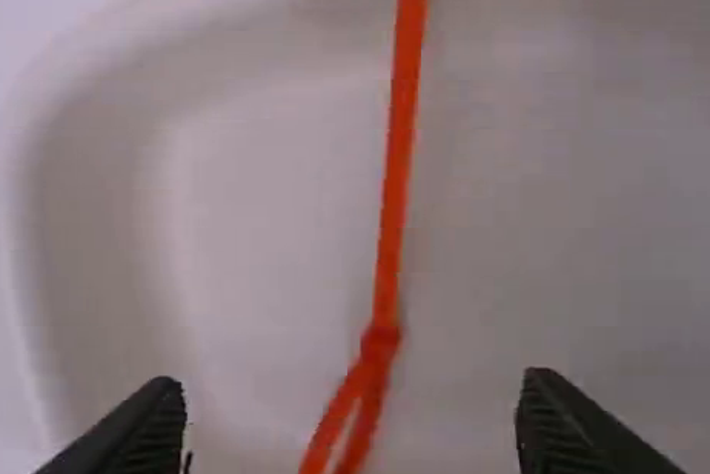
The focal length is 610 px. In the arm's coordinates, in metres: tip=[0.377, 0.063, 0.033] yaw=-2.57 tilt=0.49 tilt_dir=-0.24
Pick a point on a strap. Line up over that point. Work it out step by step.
Strap: at (363, 390)
Going straight down, the gripper lands at: (442, 293)
Offset right in the picture ≈ -0.021 m
Offset up in the picture ≈ -0.029 m
Picture right, in the arm's axes = (cos(yaw), sin(yaw)) = (cos(-2.57), sin(-2.57)) = (-0.841, -0.541)
Picture up, in the arm's axes = (-sin(yaw), cos(yaw)) = (0.541, -0.841)
Move = offset right · picture right + offset up · picture up = -0.021 · (-0.841, -0.541) + (-0.029) · (0.541, -0.841) = (0.002, 0.036) m
Target = tip + move = (0.377, 0.063) + (0.002, 0.036) = (0.379, 0.099) m
Distance to move = √(0.002² + 0.036²) = 0.036 m
Lined up to begin with (within 0.02 m)? 0.036 ≥ 0.02, so no
